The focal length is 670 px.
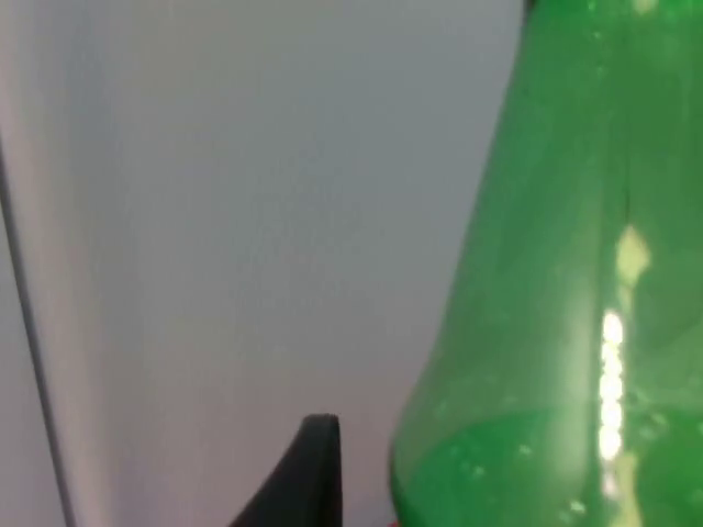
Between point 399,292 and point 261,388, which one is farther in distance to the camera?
point 399,292

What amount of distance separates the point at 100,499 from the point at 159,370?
4.4 centimetres

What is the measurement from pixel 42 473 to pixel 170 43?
13.6 cm

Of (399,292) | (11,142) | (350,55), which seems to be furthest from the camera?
(399,292)

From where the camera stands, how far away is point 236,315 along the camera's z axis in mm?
244

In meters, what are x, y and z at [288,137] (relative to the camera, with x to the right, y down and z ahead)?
(-0.025, -0.050, 0.246)

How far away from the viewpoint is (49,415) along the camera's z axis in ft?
0.665

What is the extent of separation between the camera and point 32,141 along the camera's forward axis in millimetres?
187

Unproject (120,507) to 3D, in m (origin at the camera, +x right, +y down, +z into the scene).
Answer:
(-0.077, 0.076, 0.224)

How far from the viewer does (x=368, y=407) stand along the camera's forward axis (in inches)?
11.52

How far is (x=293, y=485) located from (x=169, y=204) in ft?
0.483

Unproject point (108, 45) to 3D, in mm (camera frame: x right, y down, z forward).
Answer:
(-71, -66, 196)

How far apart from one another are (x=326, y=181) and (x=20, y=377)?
0.126 metres

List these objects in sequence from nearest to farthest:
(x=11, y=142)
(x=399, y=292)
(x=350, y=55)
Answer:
(x=11, y=142), (x=350, y=55), (x=399, y=292)

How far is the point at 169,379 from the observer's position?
229 millimetres

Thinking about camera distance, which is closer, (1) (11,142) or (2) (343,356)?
(1) (11,142)

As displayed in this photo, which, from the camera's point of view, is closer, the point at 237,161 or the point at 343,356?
the point at 237,161

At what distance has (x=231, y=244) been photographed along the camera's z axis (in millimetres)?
237

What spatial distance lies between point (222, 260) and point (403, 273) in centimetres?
7.9

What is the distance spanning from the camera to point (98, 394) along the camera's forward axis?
21.2 cm

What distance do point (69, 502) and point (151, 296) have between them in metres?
0.068

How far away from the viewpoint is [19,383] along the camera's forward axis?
0.194 meters

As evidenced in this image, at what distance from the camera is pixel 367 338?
0.285 meters
